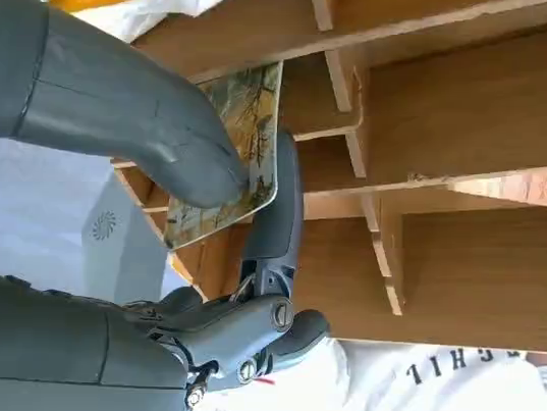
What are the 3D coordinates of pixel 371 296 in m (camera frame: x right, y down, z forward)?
(0.051, 0.048, 0.237)

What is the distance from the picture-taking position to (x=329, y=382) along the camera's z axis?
0.697 m

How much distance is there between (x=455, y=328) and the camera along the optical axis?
21.7cm

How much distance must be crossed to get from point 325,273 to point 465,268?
0.071 metres

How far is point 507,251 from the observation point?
8.88 inches

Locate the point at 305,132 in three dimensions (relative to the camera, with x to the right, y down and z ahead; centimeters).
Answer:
(1.0, -2.3, 14.1)

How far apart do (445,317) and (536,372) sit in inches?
27.39

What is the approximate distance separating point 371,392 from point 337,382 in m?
0.060

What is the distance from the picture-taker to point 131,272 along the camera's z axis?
4.056 feet

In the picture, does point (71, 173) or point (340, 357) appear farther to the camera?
point (71, 173)

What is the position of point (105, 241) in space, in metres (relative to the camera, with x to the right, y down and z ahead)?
(-0.492, 0.105, 1.251)

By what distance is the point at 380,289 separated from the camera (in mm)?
237

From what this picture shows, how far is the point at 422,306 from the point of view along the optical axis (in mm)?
226

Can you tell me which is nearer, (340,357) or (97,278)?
(340,357)

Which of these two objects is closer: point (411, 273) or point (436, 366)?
point (411, 273)

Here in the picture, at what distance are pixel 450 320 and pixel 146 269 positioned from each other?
3.865ft

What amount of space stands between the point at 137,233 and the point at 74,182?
3.716 feet

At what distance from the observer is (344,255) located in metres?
0.253

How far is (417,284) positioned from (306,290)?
5.9 cm

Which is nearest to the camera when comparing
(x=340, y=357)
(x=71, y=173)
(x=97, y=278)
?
(x=340, y=357)

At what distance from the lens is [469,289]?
223 millimetres

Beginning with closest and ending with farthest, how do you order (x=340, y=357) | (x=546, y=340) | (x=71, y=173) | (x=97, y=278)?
(x=546, y=340) → (x=340, y=357) → (x=97, y=278) → (x=71, y=173)

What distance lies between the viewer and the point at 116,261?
3.943 ft
